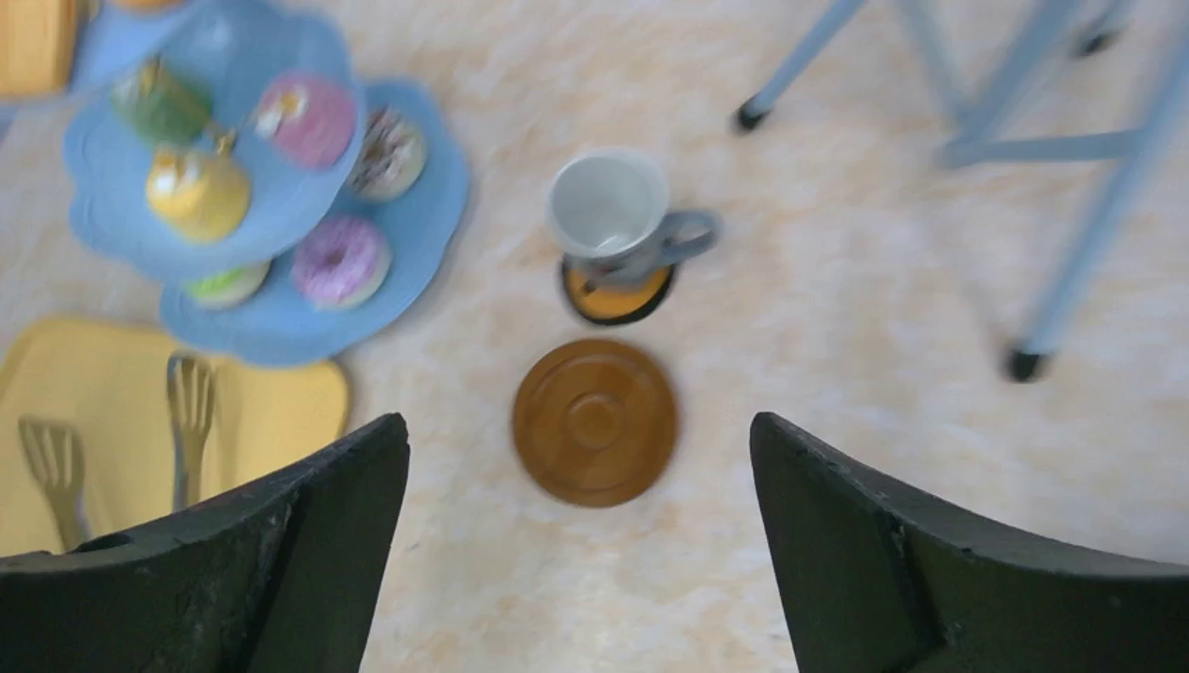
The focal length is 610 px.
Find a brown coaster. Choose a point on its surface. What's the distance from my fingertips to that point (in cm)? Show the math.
Where the fingertips would meet: pixel (578, 424), depth ≈ 14.9 cm
Brown coaster: pixel (596, 407), depth ≈ 39.3 cm
Ahead = object depth − fingertip depth = 39.3 − 14.9 = 24.4 cm
Right of the fingertips ≈ 0.5 cm
Down from the fingertips ≈ 2.3 cm
Total distance = √(ahead² + right² + down²) = √(24.4² + 0.5² + 2.3²) = 24.5 cm
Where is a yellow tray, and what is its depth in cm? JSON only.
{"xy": [84, 365], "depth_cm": 47.6}
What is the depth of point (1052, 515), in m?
0.336
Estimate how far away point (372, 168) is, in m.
0.450
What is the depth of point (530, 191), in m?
0.463
